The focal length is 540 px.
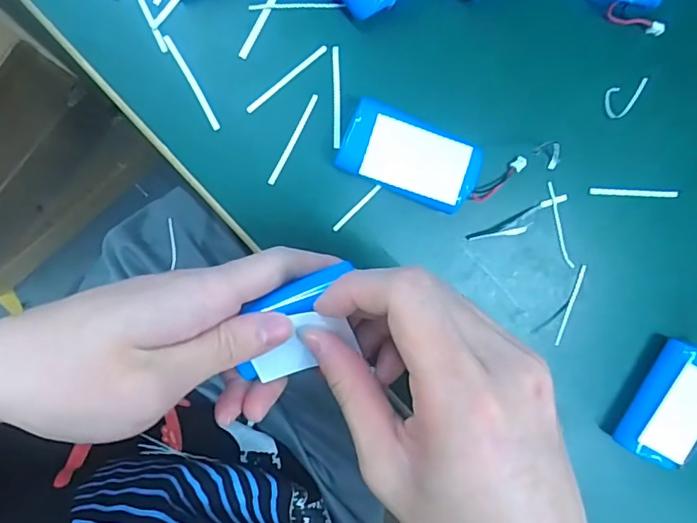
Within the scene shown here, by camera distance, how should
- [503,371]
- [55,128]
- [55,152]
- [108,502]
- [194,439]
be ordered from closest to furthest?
[503,371]
[108,502]
[194,439]
[55,128]
[55,152]

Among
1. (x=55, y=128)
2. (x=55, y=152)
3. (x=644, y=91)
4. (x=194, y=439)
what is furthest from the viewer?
(x=55, y=152)

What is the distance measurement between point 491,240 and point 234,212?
13.9 cm

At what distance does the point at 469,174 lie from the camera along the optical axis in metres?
0.271

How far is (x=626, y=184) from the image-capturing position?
12.21 inches

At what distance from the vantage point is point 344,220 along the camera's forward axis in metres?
0.284

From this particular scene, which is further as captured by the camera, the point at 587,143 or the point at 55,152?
the point at 55,152

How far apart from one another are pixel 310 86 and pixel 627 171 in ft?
0.603

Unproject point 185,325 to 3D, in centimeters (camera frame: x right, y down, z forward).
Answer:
(-6.4, 2.5, 20.7)

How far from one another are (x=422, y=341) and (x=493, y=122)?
0.516 ft

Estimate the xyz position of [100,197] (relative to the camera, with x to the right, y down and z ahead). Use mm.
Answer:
(-371, -96, 785)

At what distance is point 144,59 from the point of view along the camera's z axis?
259 mm

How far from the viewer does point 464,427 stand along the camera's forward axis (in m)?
0.172

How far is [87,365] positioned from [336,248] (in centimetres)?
13.8

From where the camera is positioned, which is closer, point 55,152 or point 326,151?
point 326,151

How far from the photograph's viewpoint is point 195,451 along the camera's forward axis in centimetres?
36.8

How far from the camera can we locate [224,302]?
0.219 metres

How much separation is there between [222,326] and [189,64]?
0.441 ft

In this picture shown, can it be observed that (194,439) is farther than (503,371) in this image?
Yes

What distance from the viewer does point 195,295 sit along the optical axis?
20.7 centimetres

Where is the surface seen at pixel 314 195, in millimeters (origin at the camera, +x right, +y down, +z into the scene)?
(-18, -35, 280)

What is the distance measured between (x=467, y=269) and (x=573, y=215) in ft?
0.215

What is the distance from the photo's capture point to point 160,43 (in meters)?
0.259
